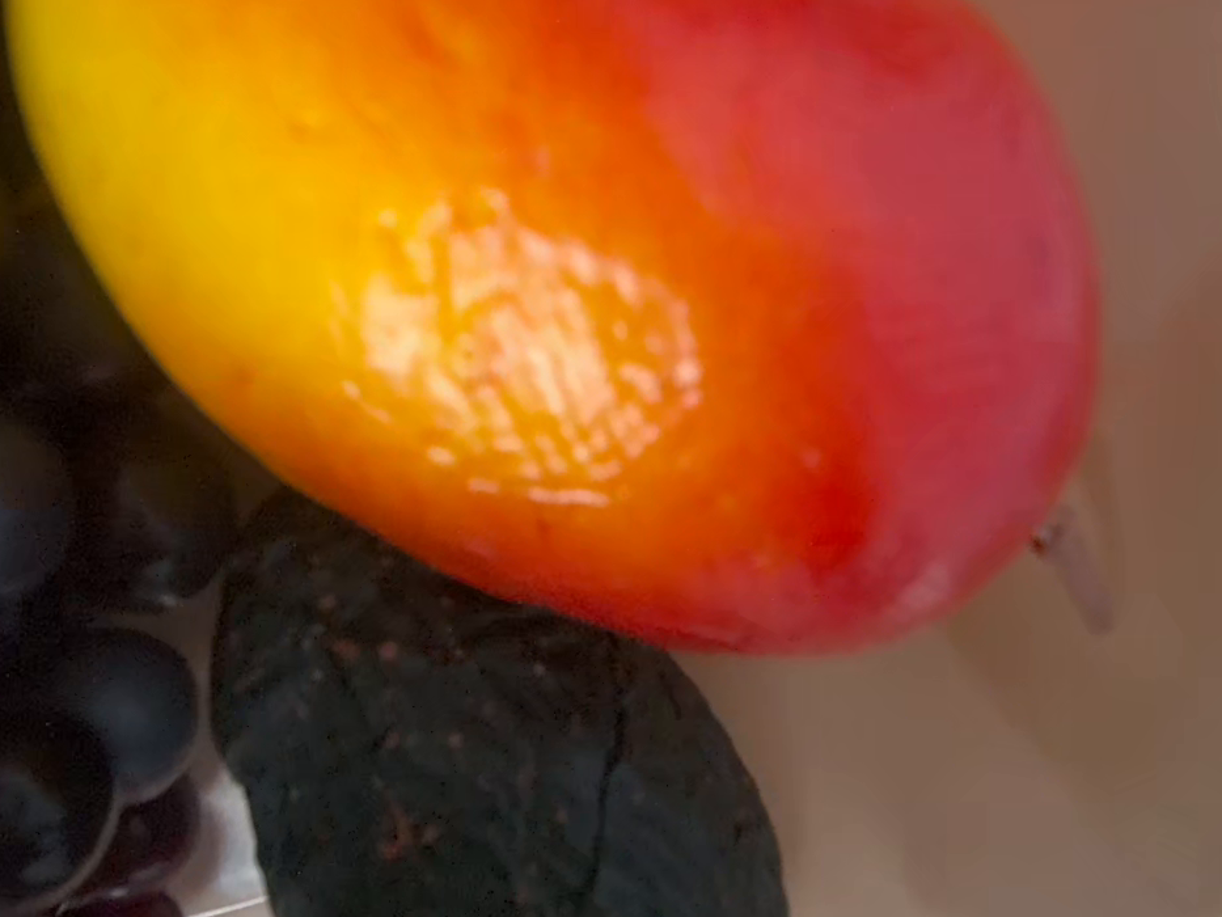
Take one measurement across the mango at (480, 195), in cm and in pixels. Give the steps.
Actual size ≈ 7.9 cm
Endpoints: (14, 53), (1091, 382)
Apparent size = √((1091 - 14)² + (382 - 53)²) = 1126 px
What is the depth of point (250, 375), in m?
0.062
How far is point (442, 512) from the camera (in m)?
0.063
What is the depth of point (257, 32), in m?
0.053
